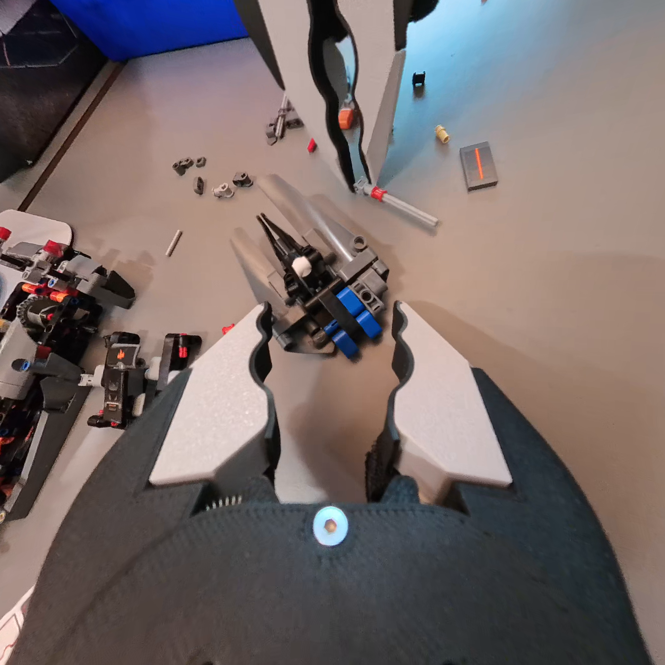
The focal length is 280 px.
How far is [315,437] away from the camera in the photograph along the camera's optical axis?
0.15m

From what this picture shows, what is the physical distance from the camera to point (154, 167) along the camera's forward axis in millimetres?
273

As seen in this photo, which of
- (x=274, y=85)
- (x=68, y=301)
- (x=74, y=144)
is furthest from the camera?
(x=74, y=144)

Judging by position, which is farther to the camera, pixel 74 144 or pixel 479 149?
pixel 74 144

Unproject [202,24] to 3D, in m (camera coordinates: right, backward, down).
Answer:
(-0.138, -0.294, -0.326)

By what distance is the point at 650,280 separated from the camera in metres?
0.13

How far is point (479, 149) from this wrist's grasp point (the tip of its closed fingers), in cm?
13.5

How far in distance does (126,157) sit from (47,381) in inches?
9.61

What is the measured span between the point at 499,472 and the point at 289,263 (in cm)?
12.7

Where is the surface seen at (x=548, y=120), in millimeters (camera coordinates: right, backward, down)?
(130, -168, -127)

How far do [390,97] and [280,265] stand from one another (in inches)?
4.30

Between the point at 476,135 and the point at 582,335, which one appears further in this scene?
the point at 476,135

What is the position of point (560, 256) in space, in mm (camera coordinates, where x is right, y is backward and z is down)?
(117, -143, -39)

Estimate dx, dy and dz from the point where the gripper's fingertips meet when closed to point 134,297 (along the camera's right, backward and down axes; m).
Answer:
(-0.159, -0.073, -0.013)

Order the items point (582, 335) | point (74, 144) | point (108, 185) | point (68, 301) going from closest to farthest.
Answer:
point (582, 335) < point (68, 301) < point (108, 185) < point (74, 144)

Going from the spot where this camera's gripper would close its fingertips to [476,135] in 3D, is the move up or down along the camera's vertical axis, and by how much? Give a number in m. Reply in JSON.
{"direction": "up", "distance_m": 0.111}

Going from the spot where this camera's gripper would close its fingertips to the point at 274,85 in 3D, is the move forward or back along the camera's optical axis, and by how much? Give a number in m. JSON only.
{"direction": "forward", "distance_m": 0.106}

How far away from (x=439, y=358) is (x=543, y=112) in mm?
187

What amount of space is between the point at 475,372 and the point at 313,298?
8.5cm

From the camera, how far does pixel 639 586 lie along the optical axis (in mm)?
101

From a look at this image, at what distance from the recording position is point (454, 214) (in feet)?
0.55

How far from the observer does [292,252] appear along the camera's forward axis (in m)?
0.15

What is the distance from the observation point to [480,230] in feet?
0.52

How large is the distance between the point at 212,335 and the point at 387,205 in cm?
14.5

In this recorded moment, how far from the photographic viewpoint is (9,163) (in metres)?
0.34

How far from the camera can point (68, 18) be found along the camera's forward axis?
34.0 cm

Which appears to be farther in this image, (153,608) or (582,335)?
(582,335)
